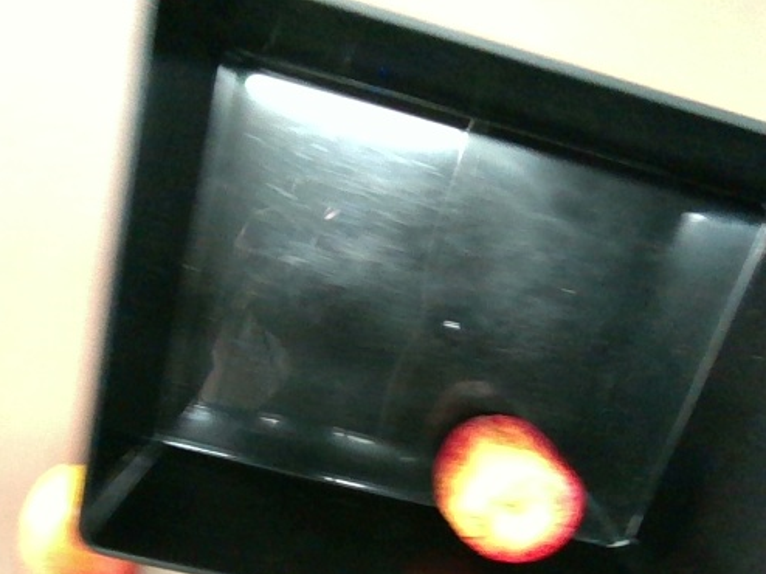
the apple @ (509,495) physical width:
6.7 cm
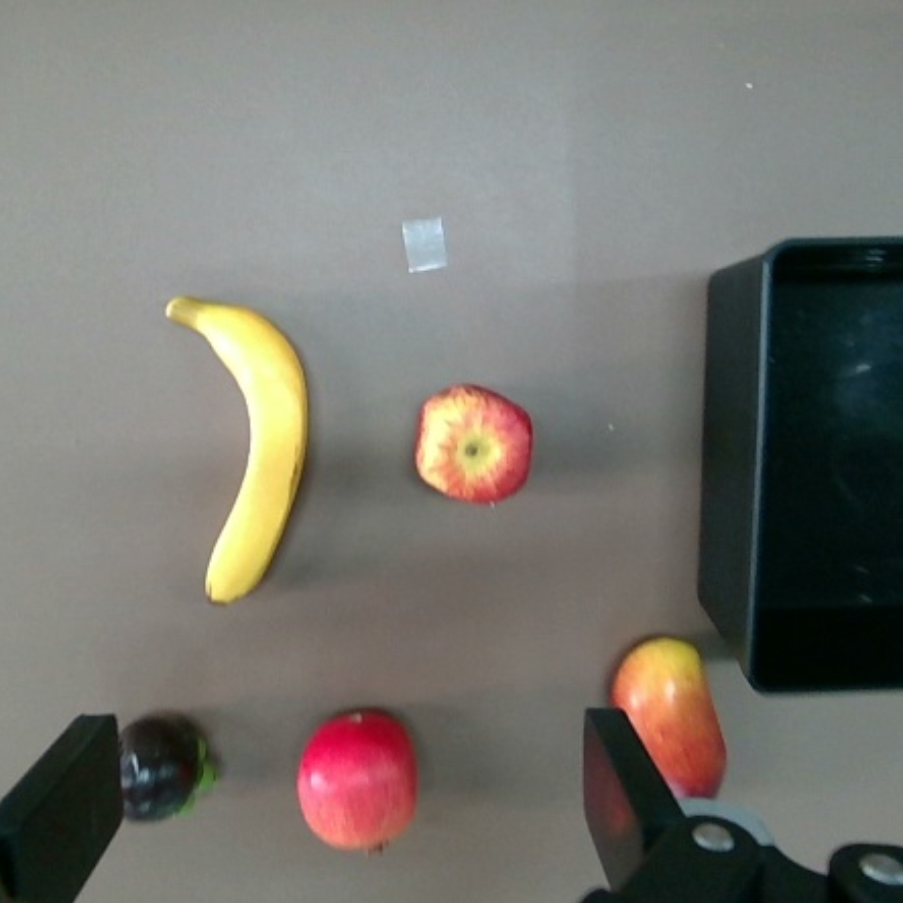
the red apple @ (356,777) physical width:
7.2 cm
